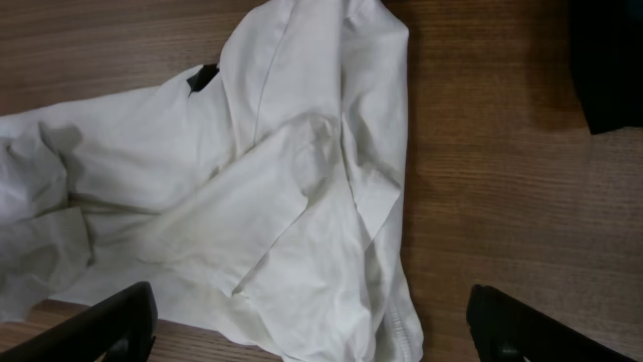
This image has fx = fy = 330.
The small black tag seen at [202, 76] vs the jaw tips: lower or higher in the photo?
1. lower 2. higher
2
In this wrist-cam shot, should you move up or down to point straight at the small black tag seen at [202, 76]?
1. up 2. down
1
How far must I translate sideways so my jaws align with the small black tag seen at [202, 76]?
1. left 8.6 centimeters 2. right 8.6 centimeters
1
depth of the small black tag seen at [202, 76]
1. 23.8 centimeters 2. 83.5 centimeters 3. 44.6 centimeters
1
